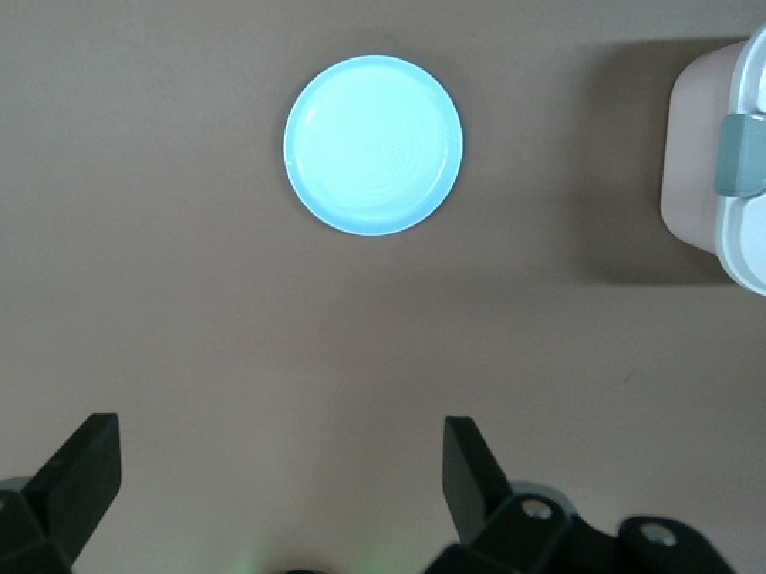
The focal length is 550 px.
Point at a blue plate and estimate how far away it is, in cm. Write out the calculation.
Pixel: (373, 144)
Opposite edges: (373, 56), (373, 235)
Size in the image = 235 - 56 = 179 px
Real size ≈ 18.5 cm
Depth = focal length · real size / size in the image = 550 · 18.5 / 179 = 56.8 cm
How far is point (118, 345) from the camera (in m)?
0.65
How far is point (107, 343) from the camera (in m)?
0.65
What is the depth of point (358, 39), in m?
0.57
